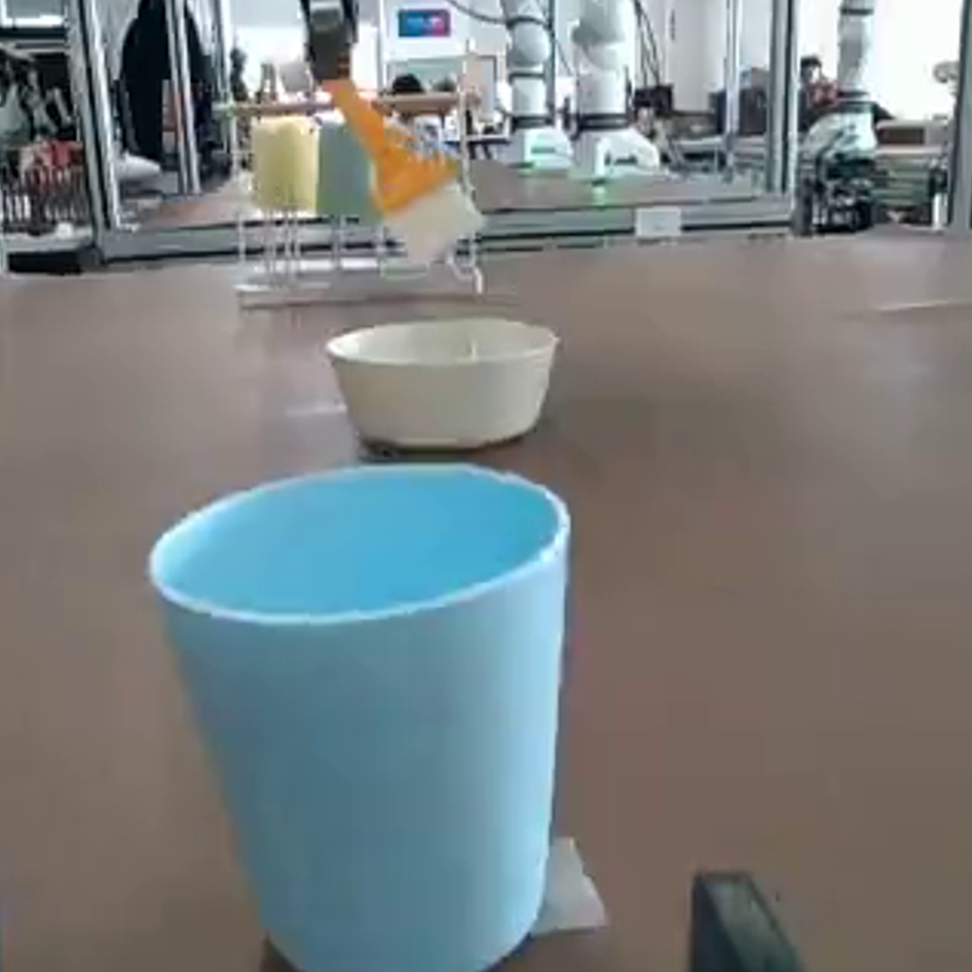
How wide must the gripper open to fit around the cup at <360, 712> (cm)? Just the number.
6.6

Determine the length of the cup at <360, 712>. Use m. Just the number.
0.103

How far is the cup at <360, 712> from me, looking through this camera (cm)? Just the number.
19.7

